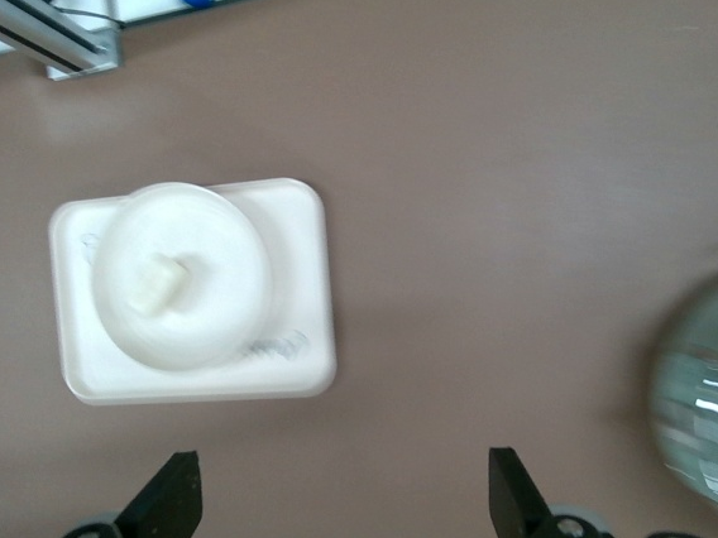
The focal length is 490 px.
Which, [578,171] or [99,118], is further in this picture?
[99,118]

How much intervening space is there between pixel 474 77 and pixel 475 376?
0.961 ft

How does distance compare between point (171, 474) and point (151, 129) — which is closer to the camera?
point (171, 474)

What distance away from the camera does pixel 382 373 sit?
493 mm

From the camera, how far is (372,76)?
491 millimetres

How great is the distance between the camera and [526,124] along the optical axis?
0.466m

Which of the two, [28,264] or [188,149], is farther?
[28,264]

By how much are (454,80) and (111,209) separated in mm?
385

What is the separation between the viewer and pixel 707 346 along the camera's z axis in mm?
378

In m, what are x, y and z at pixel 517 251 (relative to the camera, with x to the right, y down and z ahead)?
(0.154, -0.016, 0.469)

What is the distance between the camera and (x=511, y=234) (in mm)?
470

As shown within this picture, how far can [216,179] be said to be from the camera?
521 millimetres

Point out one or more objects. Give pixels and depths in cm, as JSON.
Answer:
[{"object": "tray", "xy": [302, 341], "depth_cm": 50.1}, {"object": "plate", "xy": [230, 259], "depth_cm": 51.3}, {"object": "bun", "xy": [158, 284], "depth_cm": 52.6}]

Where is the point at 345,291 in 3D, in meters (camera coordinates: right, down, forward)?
(-0.013, 0.023, 0.498)

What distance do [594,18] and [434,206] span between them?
231 millimetres

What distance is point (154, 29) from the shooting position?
531mm

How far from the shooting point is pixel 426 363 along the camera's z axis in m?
0.485

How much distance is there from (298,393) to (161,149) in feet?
0.976
